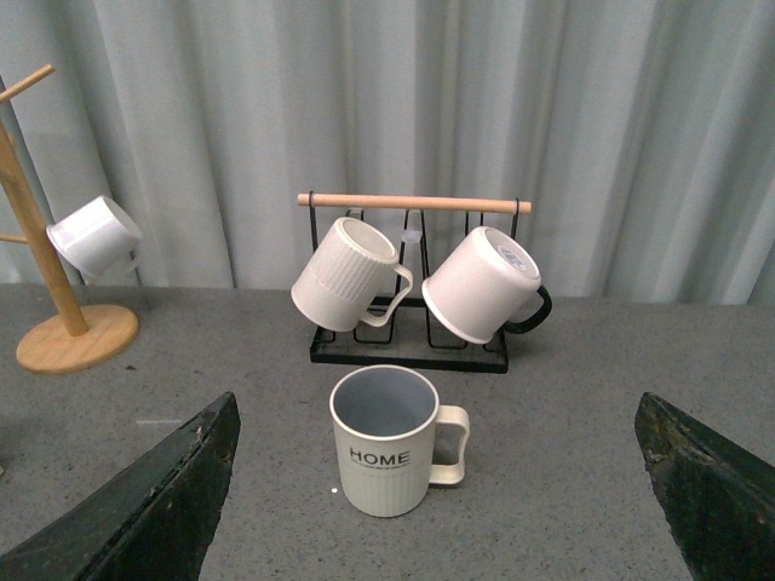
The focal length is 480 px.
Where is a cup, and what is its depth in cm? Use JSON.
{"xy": [385, 442], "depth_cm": 33.7}
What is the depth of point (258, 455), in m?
0.445
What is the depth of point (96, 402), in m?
0.506
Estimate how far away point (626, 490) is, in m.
0.411
